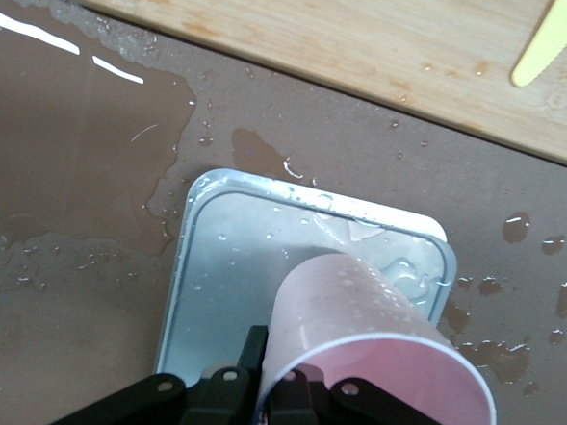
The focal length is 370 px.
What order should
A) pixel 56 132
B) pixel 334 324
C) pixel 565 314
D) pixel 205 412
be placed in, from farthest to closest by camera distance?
pixel 565 314 > pixel 56 132 > pixel 334 324 > pixel 205 412

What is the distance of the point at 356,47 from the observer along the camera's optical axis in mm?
192

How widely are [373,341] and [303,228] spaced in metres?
0.07

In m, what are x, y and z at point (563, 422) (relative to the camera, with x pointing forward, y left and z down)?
(0.266, -0.208, 0.156)

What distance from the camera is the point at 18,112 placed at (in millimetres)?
202

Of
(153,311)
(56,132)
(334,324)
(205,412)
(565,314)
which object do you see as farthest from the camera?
(565,314)

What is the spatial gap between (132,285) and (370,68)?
0.18 metres

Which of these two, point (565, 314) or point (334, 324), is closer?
point (334, 324)

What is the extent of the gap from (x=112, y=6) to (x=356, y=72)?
12.4 centimetres

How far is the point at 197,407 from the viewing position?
99 mm

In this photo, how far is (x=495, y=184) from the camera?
0.23 meters

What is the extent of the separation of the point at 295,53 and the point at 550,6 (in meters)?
0.14

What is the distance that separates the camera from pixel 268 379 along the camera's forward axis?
0.382 ft

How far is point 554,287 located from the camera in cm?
24.4

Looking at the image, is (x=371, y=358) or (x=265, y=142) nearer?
(x=371, y=358)

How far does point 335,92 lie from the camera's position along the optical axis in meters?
0.21

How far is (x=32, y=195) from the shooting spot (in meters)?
0.21

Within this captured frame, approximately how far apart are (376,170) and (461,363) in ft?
0.42

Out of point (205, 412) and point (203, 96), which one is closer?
point (205, 412)

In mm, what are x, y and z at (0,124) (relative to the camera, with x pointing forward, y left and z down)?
(202, 151, -47)

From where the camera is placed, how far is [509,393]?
0.847 ft

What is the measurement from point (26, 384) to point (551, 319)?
346mm

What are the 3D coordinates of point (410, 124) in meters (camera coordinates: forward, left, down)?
(0.217, -0.074, -0.051)
